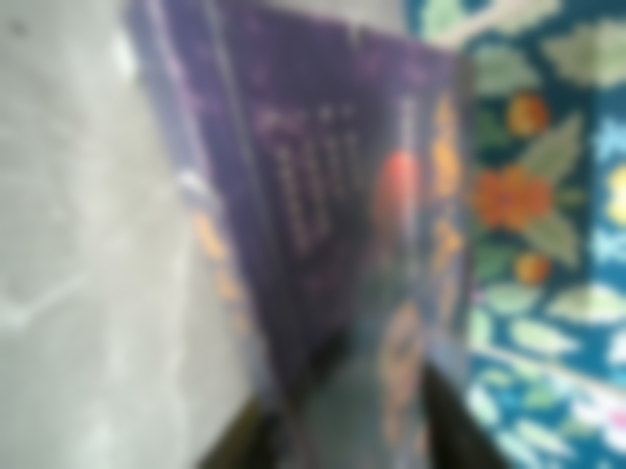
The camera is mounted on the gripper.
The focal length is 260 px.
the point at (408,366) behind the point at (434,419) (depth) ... 5.3 cm
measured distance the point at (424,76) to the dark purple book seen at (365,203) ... 5.9 cm
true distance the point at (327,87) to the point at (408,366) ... 11.7 cm
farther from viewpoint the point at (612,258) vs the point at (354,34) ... The point at (612,258)
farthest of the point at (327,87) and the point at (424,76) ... The point at (424,76)
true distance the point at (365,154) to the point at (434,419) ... 7.4 cm
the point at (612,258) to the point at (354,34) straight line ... 31.9 cm
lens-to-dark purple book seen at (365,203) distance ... 8.5 cm
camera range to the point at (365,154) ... 8.2 cm
